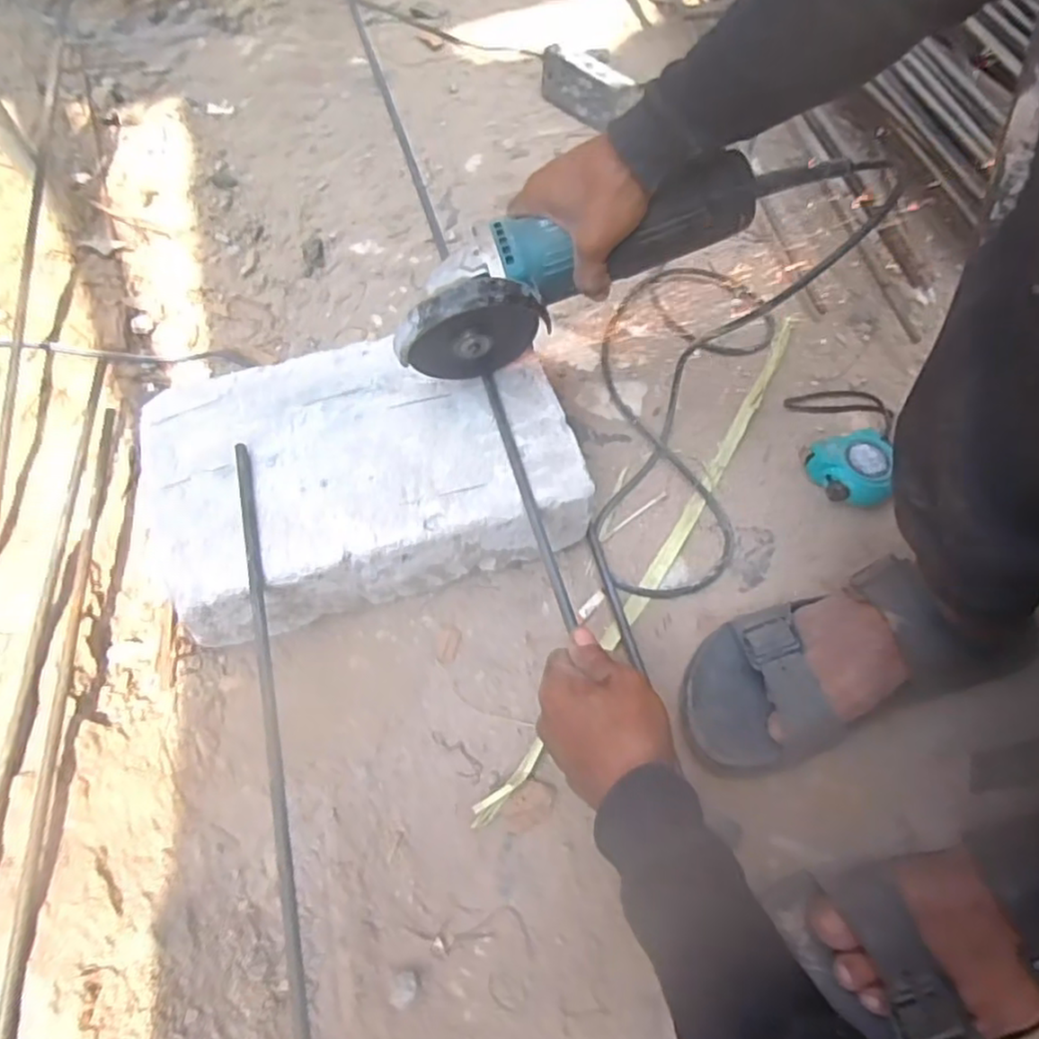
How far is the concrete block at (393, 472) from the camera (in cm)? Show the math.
Edges: (147, 535), (571, 429)
Physical size ≈ 36.7 cm
Size in pixels = √((571 - 147)² + (535 - 429)²) = 437 px
Focal length ≈ 670 px
Depth = focal length × physical size / size in pixels = 670 × 36.7 / 437 = 56.3 cm
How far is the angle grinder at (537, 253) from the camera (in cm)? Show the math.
Edges: (443, 380), (830, 162)
Physical size ≈ 32.6 cm
Size in pixels = √((830 - 443)² + (380 - 162)²) = 444 px
Depth = focal length × physical size / size in pixels = 670 × 32.6 / 444 = 49.2 cm
